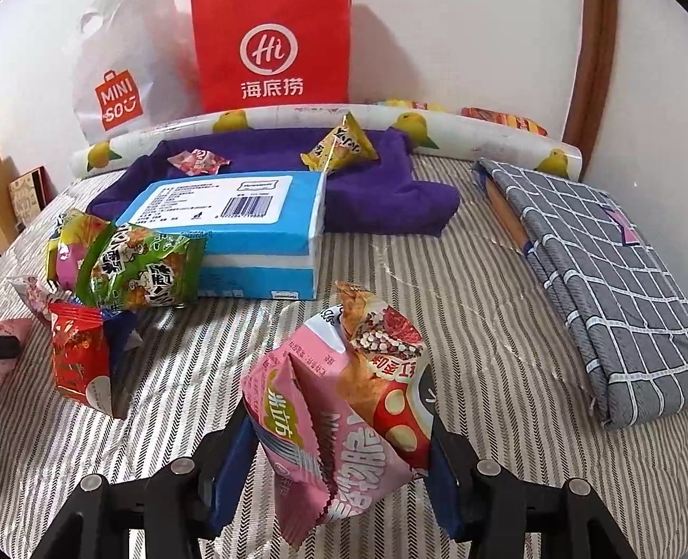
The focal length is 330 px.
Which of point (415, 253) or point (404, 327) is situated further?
point (415, 253)

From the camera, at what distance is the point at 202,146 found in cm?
41.0

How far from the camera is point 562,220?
0.273 metres

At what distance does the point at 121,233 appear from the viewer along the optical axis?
0.164m

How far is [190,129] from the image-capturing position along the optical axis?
0.404 meters

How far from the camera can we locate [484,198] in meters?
0.362

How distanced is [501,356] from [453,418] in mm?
59

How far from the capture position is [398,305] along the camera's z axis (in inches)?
8.71

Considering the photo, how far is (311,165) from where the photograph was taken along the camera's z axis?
36.8 centimetres

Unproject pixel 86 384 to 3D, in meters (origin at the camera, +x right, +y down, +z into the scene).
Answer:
(-0.145, 0.053, 0.132)

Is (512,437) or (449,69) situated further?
(449,69)

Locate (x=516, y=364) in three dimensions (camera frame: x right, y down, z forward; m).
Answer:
(0.113, 0.052, 0.184)

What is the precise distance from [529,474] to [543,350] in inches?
3.65

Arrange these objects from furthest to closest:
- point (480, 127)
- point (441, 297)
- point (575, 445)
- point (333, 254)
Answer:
point (480, 127)
point (333, 254)
point (441, 297)
point (575, 445)

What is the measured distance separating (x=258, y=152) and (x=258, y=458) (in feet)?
1.277

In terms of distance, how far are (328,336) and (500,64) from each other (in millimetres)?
647

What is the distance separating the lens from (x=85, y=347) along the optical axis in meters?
0.136

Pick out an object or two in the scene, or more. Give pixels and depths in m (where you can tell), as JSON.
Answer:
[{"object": "lemon-print roll", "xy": [381, 120], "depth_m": 0.405}, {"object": "purple towel", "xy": [381, 183]}, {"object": "white Miniso bag", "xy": [124, 67]}, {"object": "blue tissue pack", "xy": [235, 225], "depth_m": 0.185}, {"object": "crumpled pink snack bag", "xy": [330, 436], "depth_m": 0.081}, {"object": "folded grey checked cloth", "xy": [609, 284], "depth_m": 0.209}]
